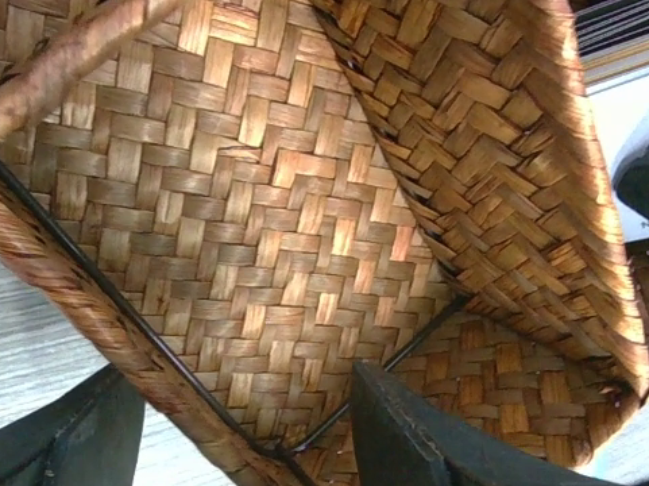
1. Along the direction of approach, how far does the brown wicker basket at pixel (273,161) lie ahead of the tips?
5.9cm
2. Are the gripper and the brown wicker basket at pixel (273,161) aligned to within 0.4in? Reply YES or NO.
NO
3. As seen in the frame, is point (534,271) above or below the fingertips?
above
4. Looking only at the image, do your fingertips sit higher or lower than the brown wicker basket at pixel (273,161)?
lower
